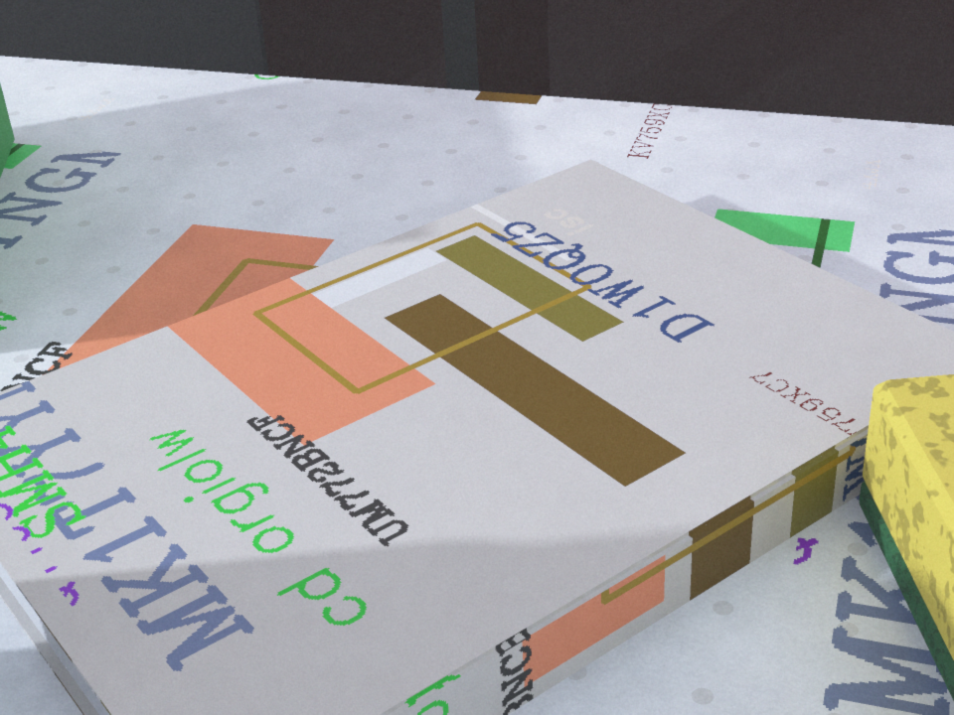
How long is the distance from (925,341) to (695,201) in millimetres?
110

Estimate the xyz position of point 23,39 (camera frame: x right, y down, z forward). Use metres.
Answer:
(-0.554, -0.389, 1.699)

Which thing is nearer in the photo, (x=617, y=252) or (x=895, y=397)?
(x=895, y=397)

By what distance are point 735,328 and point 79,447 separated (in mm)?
143

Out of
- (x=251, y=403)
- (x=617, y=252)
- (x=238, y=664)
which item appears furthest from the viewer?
(x=617, y=252)

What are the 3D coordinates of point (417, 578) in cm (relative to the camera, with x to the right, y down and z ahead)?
(-1.0, 3.9, 24.5)

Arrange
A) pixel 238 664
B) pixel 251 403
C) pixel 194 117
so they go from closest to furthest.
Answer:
1. pixel 238 664
2. pixel 251 403
3. pixel 194 117

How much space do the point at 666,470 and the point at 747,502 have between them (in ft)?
0.056

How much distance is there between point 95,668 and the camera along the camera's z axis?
0.756 ft

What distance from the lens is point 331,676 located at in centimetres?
22.6

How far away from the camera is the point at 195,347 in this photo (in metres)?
0.313

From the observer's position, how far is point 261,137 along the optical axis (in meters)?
0.447

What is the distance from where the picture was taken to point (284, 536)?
10.09 inches

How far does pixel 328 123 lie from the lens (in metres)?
0.454

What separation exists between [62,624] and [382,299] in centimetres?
11.6

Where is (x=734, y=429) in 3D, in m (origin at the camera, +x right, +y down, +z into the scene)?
(0.051, 0.014, 0.277)

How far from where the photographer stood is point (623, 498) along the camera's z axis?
26.1 cm

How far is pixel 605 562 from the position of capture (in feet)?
0.807

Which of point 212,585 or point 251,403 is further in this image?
point 251,403

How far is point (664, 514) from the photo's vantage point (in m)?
0.256

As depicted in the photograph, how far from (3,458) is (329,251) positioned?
0.124 metres

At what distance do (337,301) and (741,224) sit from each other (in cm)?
12.1

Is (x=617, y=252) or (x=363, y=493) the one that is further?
(x=617, y=252)
